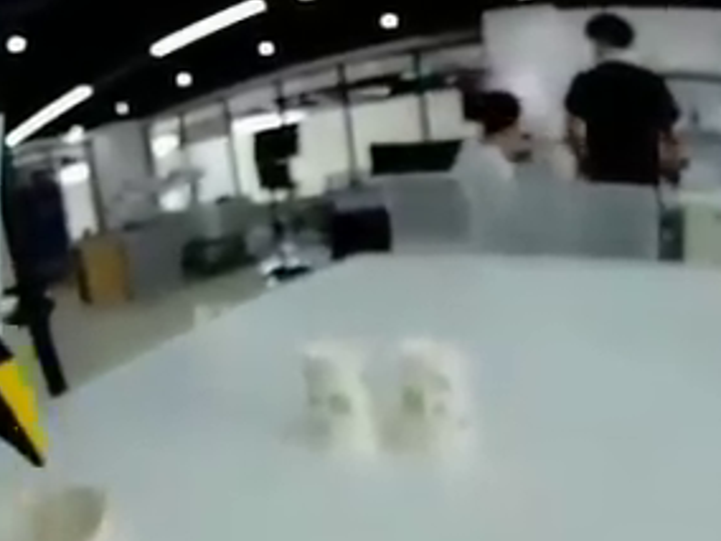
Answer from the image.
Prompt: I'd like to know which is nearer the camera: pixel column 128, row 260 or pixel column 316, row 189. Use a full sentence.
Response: Looking at pixel column 128, row 260 and pixel column 316, row 189, what sits nearer the lens is pixel column 128, row 260.

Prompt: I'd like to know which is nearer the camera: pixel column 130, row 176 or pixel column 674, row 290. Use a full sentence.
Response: Looking at pixel column 130, row 176 and pixel column 674, row 290, what sits nearer the lens is pixel column 674, row 290.

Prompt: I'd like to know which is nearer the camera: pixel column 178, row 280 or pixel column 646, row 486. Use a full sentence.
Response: Looking at pixel column 178, row 280 and pixel column 646, row 486, what sits nearer the lens is pixel column 646, row 486.

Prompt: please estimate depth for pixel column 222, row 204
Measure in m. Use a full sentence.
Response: Pixel column 222, row 204 has a depth from the camera of 5.67 m.

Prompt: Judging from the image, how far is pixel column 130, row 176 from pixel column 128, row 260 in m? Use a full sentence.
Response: The vector from pixel column 130, row 176 to pixel column 128, row 260 has a length of 1.21 m.

